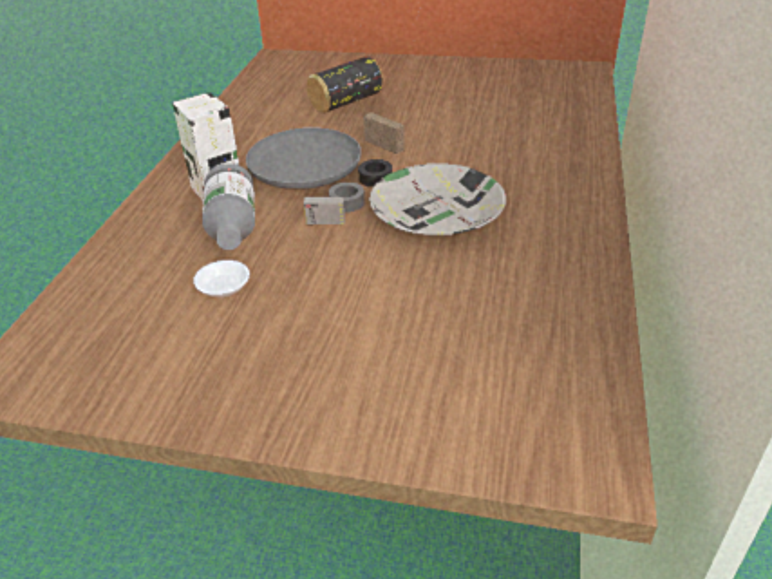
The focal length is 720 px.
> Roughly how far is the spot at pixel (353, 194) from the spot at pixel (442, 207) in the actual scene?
12.7 centimetres.
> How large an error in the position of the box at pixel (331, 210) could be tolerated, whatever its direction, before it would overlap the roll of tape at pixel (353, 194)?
1.5 centimetres.
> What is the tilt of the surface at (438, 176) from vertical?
53°.
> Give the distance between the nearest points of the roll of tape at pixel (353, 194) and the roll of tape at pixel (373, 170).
2.6 centimetres.
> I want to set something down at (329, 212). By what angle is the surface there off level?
88°.
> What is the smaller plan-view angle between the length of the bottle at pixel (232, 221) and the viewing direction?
9°.
